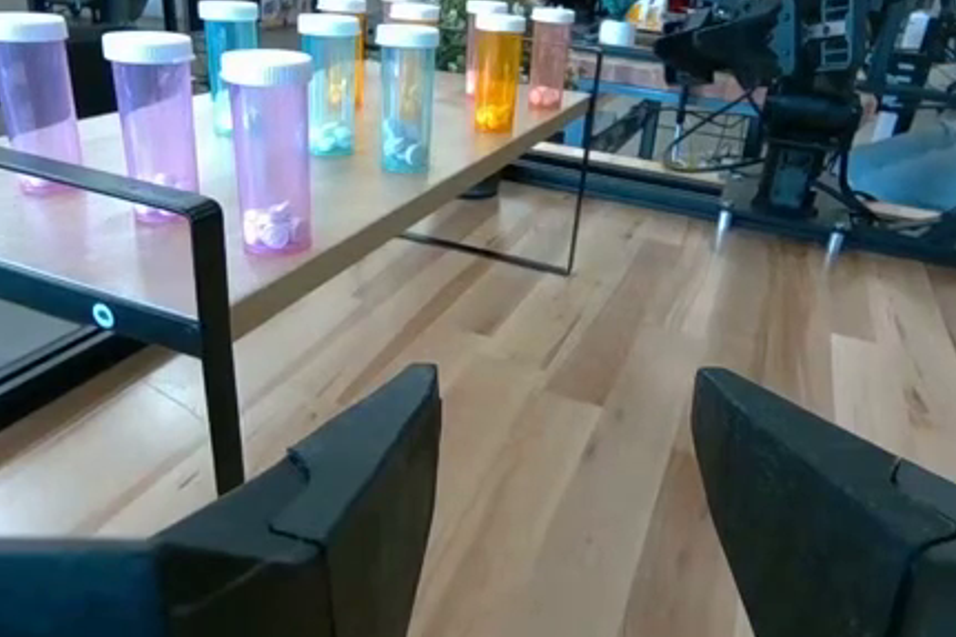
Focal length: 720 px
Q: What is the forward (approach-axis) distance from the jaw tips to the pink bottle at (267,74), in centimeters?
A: 11.9 cm.
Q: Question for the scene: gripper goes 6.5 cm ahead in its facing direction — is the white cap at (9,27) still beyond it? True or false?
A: True.
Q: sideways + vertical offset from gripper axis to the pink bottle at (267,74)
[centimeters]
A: Left: 8.2 cm and up: 4.0 cm.
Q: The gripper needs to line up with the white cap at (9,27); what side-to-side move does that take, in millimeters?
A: Left: 181 mm.
